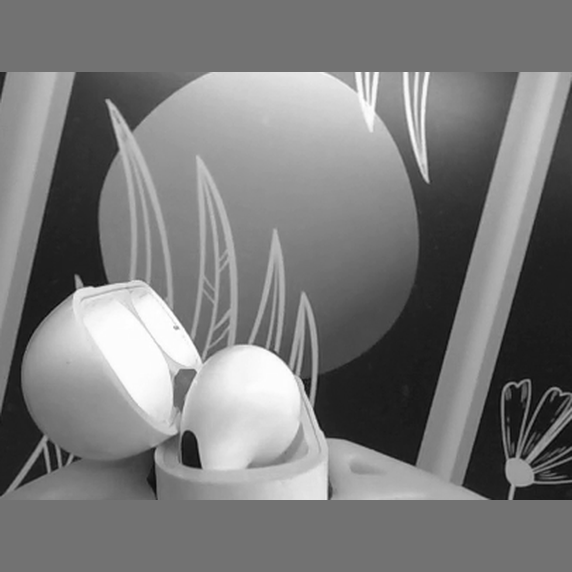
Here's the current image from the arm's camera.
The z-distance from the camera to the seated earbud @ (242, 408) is 66 millimetres.
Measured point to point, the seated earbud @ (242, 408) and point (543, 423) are 461 millimetres apart.
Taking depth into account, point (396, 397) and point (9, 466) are 283 millimetres apart.
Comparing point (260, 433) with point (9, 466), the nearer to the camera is point (260, 433).
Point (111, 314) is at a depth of 73 millimetres.
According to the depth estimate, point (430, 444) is 444 millimetres from the camera.
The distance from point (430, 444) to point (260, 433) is 408 millimetres.
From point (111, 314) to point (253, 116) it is 328 millimetres.
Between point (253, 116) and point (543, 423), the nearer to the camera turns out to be point (253, 116).
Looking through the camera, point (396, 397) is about 432 millimetres away.
